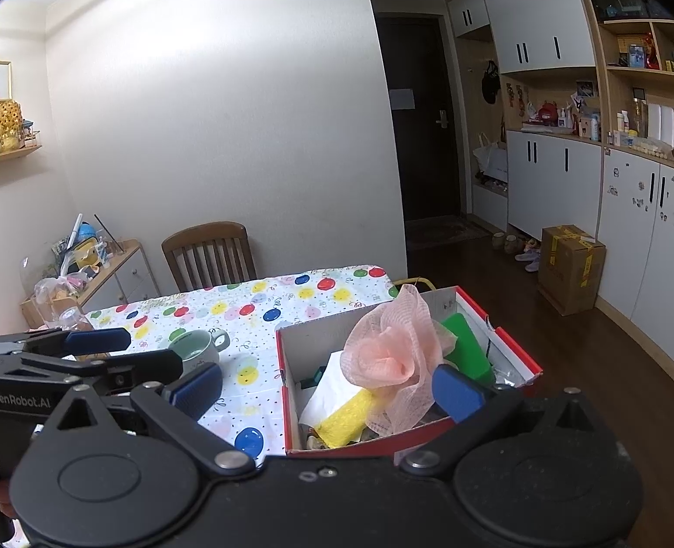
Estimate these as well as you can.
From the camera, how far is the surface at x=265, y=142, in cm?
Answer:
129.3 cm
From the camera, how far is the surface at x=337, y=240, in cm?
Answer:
152.3 cm
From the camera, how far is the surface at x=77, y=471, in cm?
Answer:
3.7 cm
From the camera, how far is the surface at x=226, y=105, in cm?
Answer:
119.9 cm
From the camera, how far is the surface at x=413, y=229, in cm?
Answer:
299.0 cm
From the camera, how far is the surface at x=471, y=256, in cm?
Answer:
239.4 cm
